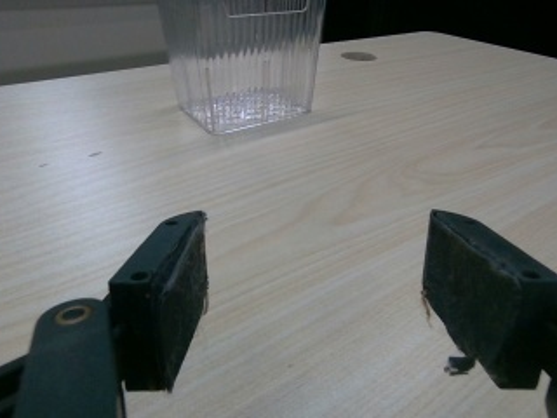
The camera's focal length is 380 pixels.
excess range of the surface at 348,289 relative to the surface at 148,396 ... 4.3 cm
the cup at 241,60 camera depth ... 26.9 cm
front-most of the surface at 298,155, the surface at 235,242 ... the surface at 235,242
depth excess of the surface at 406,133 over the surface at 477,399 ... 18.1 cm
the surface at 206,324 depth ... 15.2 cm
